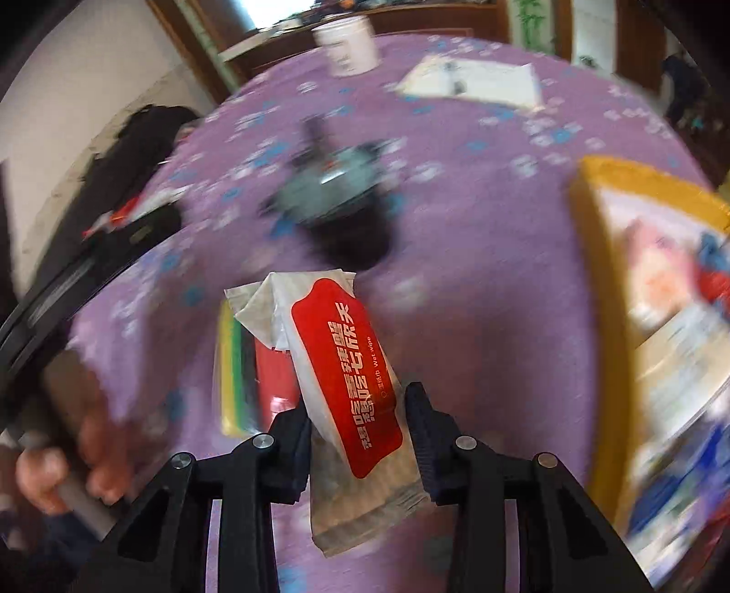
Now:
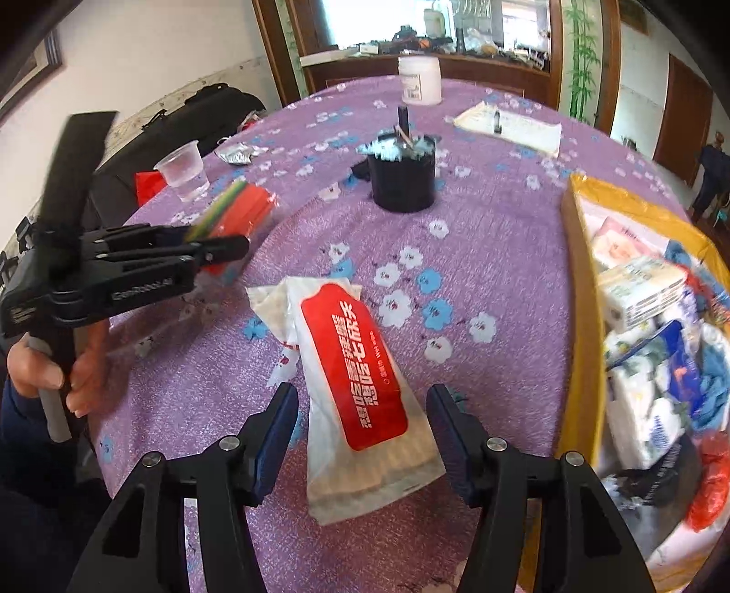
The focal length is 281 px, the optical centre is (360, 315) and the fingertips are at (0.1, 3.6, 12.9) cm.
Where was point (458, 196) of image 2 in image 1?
[430, 218]
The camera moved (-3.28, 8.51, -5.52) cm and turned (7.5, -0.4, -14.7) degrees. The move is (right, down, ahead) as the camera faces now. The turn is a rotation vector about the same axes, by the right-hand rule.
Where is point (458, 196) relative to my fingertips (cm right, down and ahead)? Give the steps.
Match in image 1: (430, 218)
Lens distortion: too large to triangulate
Estimated depth ≈ 23.6 cm
Right of the camera ≈ 9.2 cm
Down from the camera ≈ -11.2 cm
Offset = (right, down, depth) - fingertips = (9.2, -11.2, 23.6) - (0.1, 3.6, 12.9) = (9.1, -14.8, 10.7) cm
Between the fingers? no
